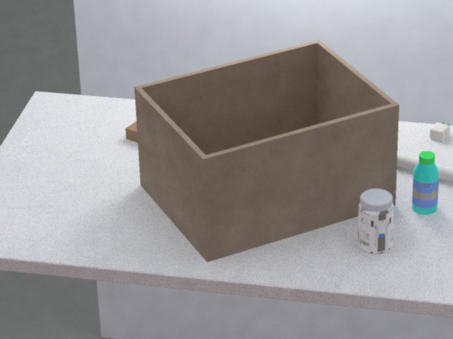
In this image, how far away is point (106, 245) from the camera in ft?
9.806

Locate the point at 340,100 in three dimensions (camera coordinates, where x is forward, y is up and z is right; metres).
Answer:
(3.156, 0.135, 0.223)

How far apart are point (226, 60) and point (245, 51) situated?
0.054 metres

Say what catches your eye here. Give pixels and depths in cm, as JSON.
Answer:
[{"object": "charger", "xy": [439, 131], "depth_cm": 326.3}, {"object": "bottle", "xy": [425, 184], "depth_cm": 301.4}]

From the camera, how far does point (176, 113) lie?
122.43 inches

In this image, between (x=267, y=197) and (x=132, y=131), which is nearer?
(x=267, y=197)

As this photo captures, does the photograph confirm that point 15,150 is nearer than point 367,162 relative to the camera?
No

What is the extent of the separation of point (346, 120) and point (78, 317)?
5.353ft

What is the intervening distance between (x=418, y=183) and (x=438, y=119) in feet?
2.397

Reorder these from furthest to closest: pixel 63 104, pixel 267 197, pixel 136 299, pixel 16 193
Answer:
pixel 136 299
pixel 63 104
pixel 16 193
pixel 267 197

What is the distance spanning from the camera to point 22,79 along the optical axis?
551.4 centimetres

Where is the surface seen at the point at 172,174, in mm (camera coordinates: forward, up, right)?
(2981, -9, -100)

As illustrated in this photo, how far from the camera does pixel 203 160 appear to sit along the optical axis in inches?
111.04

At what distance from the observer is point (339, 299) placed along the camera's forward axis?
9.358 ft

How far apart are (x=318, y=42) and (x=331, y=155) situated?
1.079ft

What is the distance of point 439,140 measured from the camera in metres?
3.271

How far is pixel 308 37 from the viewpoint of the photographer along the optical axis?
3683 mm

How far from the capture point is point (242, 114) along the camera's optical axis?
10.443 feet
